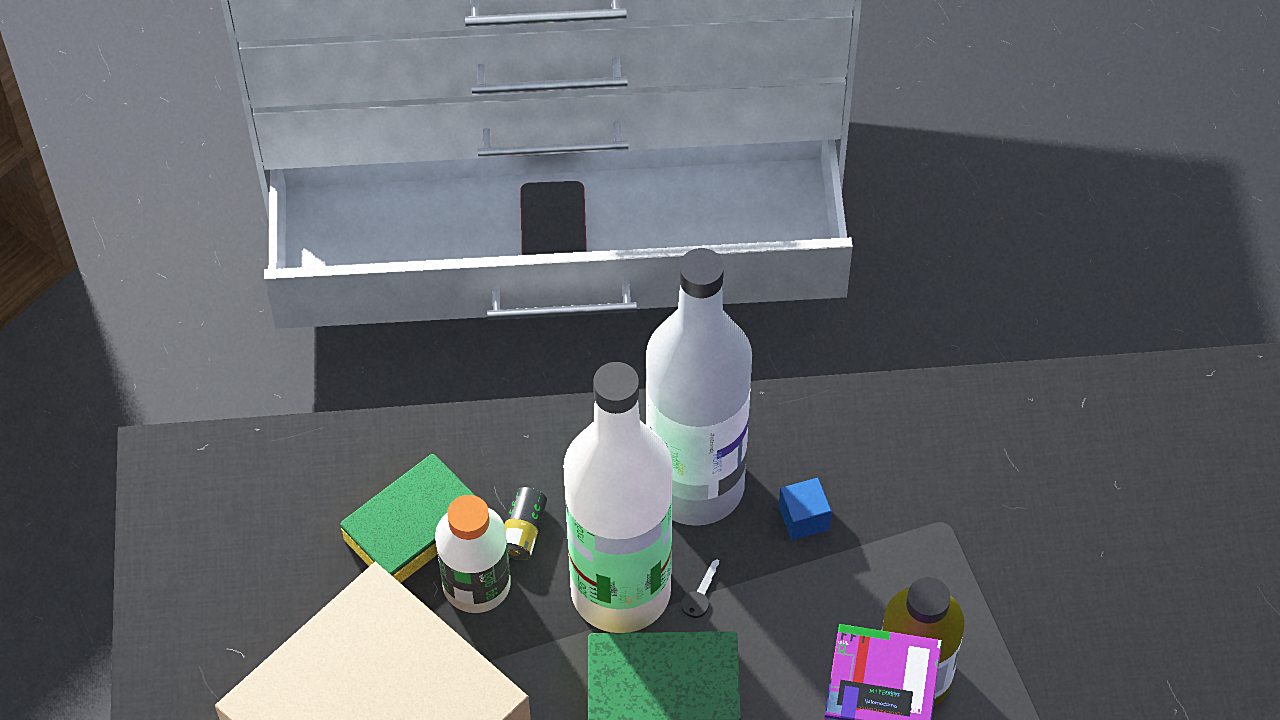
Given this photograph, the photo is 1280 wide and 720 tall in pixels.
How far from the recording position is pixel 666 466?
1841 mm

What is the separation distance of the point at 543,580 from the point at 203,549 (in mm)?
262

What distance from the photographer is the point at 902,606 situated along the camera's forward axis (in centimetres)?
187.8

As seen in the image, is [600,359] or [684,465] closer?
[684,465]

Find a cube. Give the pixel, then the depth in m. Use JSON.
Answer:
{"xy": [805, 508], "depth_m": 2.010}

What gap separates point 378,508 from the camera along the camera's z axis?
2017 millimetres

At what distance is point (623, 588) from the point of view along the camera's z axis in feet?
6.320

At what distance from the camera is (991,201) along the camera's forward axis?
3130mm

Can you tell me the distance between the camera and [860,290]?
3064 millimetres

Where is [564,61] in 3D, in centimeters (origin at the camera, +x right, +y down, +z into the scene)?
(-7.8, -30.9, 274.9)

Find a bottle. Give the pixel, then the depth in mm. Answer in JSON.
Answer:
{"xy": [619, 510], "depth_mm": 1829}

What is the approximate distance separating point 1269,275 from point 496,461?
52.03 inches

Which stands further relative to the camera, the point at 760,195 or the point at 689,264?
the point at 760,195

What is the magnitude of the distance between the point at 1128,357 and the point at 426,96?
3.111 ft

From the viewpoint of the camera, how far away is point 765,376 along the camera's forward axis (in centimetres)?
300.3

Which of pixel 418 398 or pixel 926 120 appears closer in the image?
pixel 418 398

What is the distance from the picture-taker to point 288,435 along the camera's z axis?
2082 mm

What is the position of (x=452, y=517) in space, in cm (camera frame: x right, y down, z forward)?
(-13.6, 11.4, 191.8)

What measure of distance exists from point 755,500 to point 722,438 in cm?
13.0
